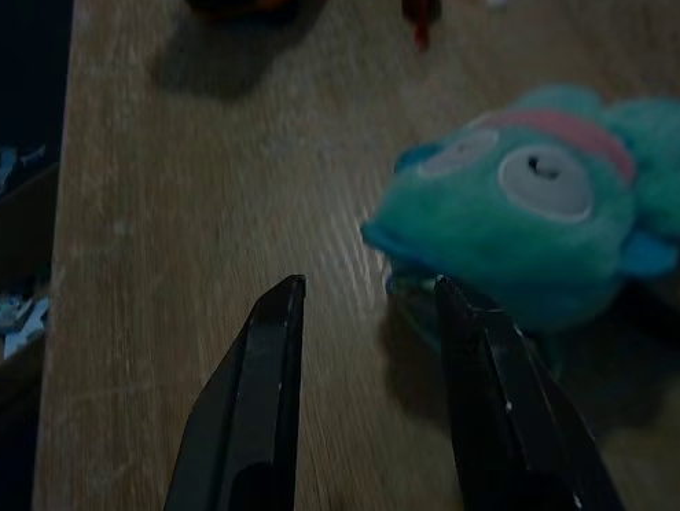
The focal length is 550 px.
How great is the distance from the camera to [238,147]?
0.711ft

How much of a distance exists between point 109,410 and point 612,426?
142 mm

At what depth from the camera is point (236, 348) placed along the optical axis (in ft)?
0.28

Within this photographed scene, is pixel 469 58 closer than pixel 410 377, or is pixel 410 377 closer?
pixel 410 377

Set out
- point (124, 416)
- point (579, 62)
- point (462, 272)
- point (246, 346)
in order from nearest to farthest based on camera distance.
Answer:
point (246, 346)
point (462, 272)
point (124, 416)
point (579, 62)

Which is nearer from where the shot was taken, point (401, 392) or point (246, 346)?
point (246, 346)

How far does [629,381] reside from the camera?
152mm

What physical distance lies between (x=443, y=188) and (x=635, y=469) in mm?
84

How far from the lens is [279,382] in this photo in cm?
7.8

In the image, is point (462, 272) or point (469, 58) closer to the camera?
point (462, 272)

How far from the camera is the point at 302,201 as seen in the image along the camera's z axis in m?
0.20

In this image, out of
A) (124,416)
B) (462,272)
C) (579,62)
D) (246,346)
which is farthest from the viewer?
(579,62)

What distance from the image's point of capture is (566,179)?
134 millimetres

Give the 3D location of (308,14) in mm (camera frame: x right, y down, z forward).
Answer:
(-14, -110, 251)

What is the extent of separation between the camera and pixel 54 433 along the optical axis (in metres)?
0.17

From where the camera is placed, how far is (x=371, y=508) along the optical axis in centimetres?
14.4

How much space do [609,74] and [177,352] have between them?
0.604 feet

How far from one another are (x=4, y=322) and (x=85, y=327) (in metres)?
0.97

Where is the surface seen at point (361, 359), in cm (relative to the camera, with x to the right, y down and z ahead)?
(0.6, 3.0, 16.6)

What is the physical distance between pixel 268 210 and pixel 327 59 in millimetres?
79

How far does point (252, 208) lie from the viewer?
0.660 ft

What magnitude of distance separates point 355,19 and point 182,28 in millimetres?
83

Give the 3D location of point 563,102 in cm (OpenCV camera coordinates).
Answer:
(6.6, -4.5, 16.4)
